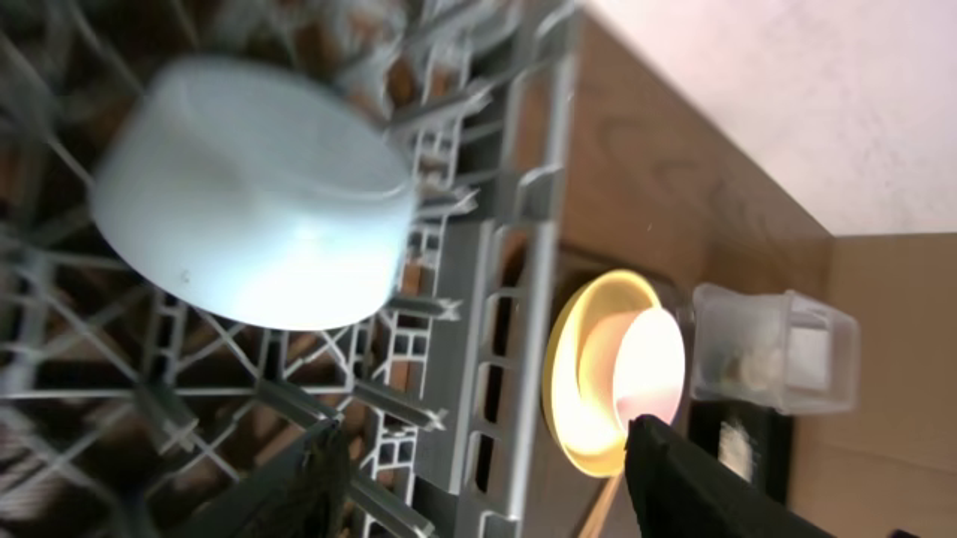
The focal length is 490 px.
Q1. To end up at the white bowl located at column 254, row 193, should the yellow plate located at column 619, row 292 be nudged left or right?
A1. Left.

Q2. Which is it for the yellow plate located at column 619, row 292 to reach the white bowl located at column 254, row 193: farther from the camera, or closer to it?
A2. Closer.

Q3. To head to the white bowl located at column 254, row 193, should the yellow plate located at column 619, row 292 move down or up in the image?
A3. Up.

